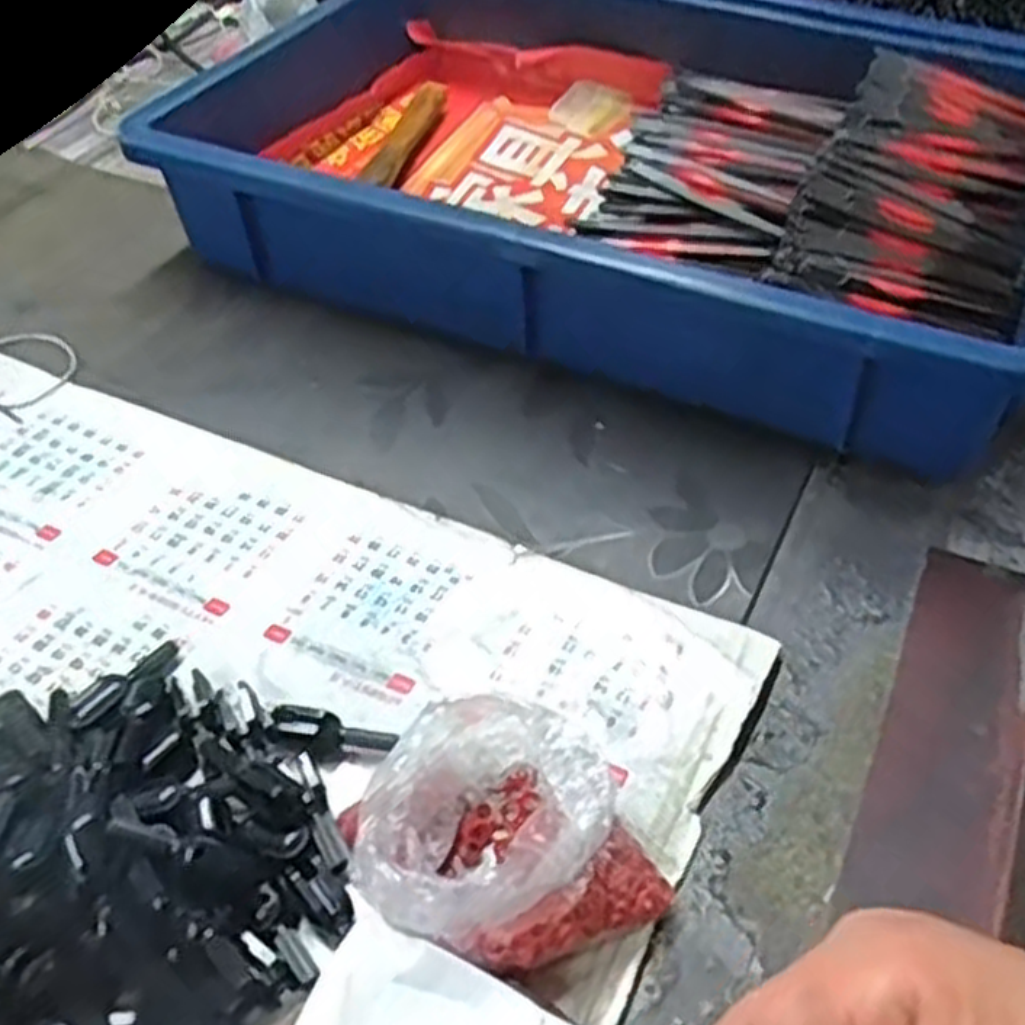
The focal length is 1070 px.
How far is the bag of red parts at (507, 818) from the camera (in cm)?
31.4
